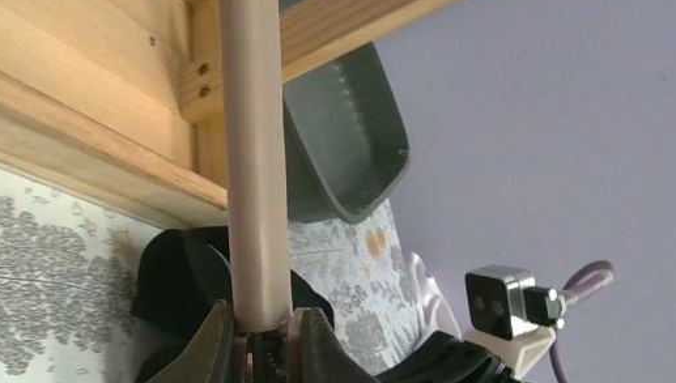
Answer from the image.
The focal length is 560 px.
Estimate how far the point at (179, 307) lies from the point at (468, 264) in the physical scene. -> 619 mm.
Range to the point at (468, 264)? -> 860 mm.
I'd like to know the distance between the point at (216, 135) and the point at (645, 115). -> 615 mm.
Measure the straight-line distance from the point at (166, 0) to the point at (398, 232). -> 552 mm.
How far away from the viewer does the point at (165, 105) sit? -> 417 mm.
